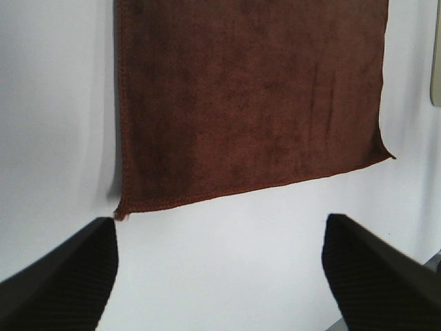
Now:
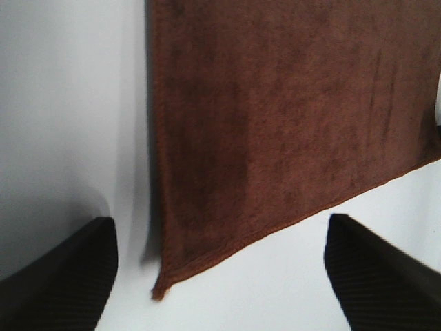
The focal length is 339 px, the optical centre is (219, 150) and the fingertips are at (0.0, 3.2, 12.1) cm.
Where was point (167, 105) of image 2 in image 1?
[129, 77]
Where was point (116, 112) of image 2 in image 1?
[89, 78]
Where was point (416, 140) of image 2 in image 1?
[360, 143]
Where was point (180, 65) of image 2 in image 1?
[139, 49]
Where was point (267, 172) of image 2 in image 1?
[215, 145]
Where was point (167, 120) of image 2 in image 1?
[128, 88]
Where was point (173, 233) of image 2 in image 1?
[133, 175]
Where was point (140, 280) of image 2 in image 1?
[107, 208]
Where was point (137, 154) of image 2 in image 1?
[105, 114]
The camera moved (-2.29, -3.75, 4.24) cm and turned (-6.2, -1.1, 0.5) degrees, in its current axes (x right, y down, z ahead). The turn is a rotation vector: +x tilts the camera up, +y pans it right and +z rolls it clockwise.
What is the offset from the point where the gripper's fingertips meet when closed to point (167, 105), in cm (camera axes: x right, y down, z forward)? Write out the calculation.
In image 1: (129, 77)
Lens distortion: small
Corrected for the turn = (129, 77) rotated by (6.2, 1.1, -0.5) degrees = (133, 39)
Shift in y = 39 - 105 = -66 px
Pixels from centre = 39 - 150 = -111 px
Depth = (focal length * move down - pixels from centre * move ahead) / shift = (339 * (-3.75) - (-111) * 4.24) / (-66) = (-1271.25 - (-470.64)) / (-66) = -800.61 / (-66) = 12.1 cm
Right of the camera = (x - centre x) * depth / focal length = (167 - 219) * 12.1 / 339 = -1.9 cm
Down from the camera = (y - centre y) * depth / focal length = (105 - 150) * 12.1 / 339 = -1.6 cm
Offset = (right, down, depth) - fingertips = (-1.9, -1.6, 12.1) - (0.0, 3.2, 12.1) = (-1.9, -4.8, 0.0) cm
Between the fingers? no
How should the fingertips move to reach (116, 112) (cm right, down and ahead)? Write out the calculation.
In image 1: (89, 78)
Lens distortion: small
Corrected for the turn = (89, 78) rotated by (6.2, 1.1, -0.5) degrees = (92, 40)
Shift in y = 40 - 112 = -72 px
Pixels from centre = 40 - 150 = -110 px
Depth = (focal length * move down - pixels from centre * move ahead) / shift = (339 * (-3.75) - (-110) * 4.24) / (-72) = (-1271.25 - (-466.4)) / (-72) = -804.85 / (-72) = 11.2 cm
Right of the camera = (x - centre x) * depth / focal length = (116 - 219) * 11.2 / 339 = -3.4 cm
Down from the camera = (y - centre y) * depth / focal length = (112 - 150) * 11.2 / 339 = -1.3 cm
Offset = (right, down, depth) - fingertips = (-3.4, -1.3, 11.2) - (0.0, 3.2, 12.1) = (-3.4, -4.5, -0.9) cm
Between the fingers? no
